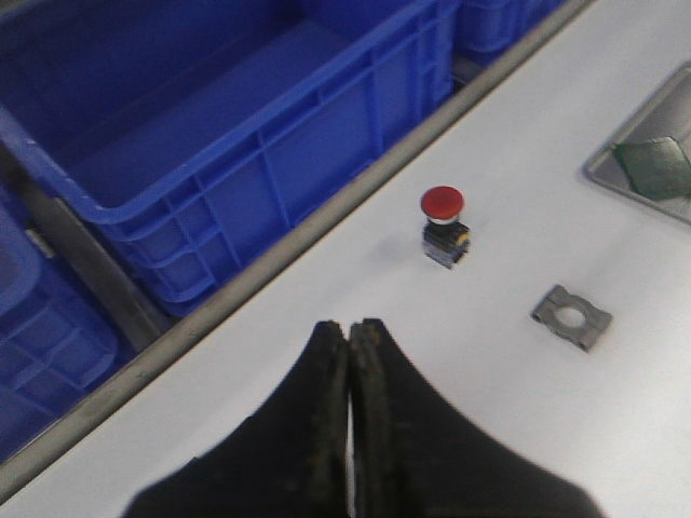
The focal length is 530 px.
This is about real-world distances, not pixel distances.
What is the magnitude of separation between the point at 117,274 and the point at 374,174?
0.911 feet

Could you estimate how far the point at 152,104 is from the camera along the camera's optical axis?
0.652m

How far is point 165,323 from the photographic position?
0.484 meters

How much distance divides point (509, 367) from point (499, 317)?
0.155ft

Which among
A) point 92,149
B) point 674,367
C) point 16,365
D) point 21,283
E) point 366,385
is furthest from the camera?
point 92,149

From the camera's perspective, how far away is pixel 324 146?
501 millimetres

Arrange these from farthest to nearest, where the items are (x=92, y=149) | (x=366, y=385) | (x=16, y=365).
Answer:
(x=92, y=149) → (x=16, y=365) → (x=366, y=385)

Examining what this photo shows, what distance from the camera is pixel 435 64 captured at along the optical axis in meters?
0.559

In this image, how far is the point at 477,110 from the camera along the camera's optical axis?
0.649 metres

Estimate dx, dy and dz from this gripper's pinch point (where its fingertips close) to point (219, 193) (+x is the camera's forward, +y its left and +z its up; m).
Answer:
(0.316, 0.102, 0.068)

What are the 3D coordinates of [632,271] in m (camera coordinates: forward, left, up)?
(0.477, -0.254, -0.031)

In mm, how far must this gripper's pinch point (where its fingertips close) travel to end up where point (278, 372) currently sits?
373

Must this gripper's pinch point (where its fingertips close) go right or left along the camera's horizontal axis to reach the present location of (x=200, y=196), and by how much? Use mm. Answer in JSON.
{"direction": "left", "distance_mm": 114}

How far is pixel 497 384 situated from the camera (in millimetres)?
432

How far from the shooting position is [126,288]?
504 mm

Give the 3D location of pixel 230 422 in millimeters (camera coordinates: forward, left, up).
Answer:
(453, 98, -157)

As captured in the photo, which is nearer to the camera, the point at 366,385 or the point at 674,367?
the point at 366,385

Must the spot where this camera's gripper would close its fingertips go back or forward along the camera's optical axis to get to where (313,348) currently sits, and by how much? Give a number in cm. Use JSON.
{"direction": "back", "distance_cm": 2.0}

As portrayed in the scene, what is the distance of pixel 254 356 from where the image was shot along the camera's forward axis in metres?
0.489

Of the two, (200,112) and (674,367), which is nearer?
(674,367)

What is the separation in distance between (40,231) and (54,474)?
238 mm

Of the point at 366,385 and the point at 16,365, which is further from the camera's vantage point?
the point at 16,365

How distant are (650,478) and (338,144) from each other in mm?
367

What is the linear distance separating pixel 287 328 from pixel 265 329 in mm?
23

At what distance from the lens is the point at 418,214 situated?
562 millimetres

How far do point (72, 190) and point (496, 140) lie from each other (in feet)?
1.437

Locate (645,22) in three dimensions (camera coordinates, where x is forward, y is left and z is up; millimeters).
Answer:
(700, -389, 280)
